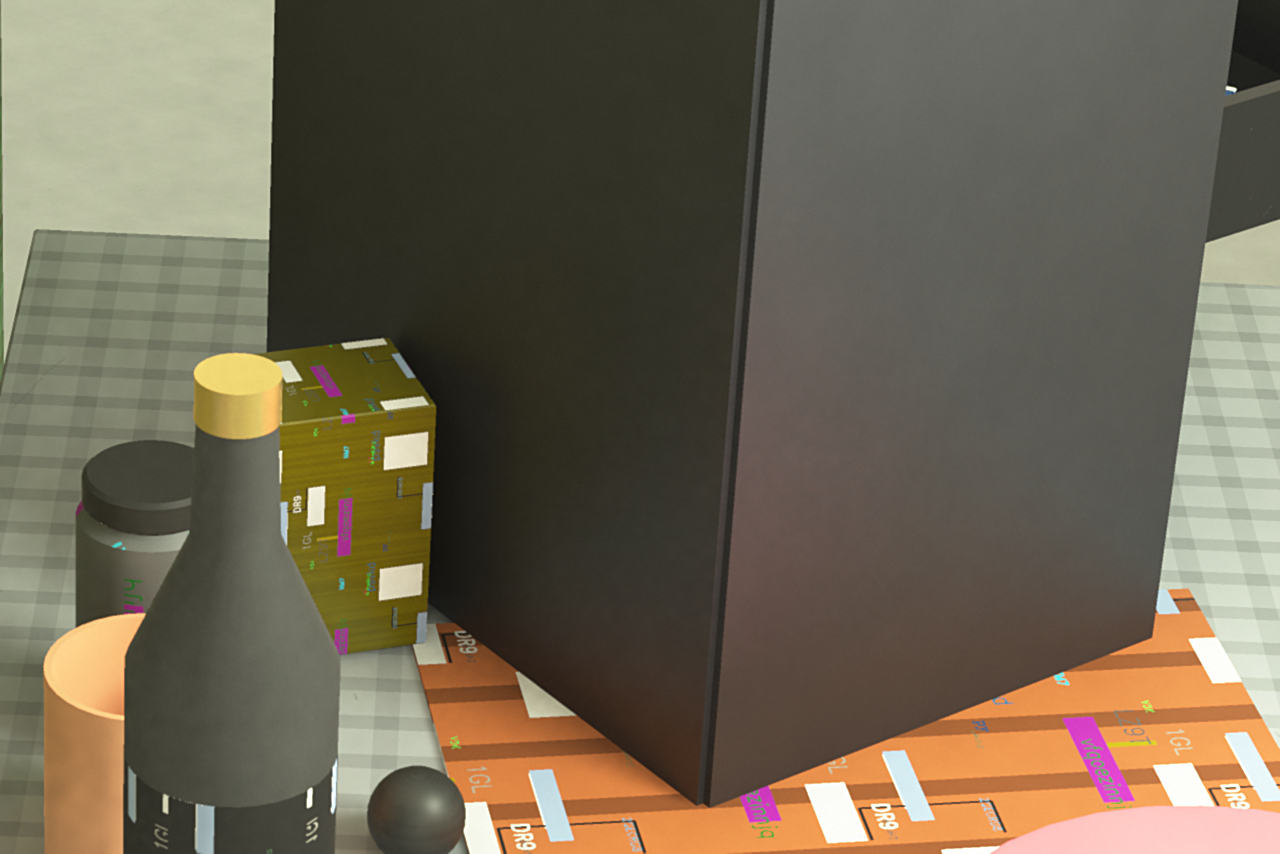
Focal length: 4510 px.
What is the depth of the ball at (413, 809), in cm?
179.5
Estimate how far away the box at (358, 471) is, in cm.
195.4
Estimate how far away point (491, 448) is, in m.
1.910
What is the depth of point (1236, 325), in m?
2.274
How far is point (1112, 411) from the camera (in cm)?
191.0
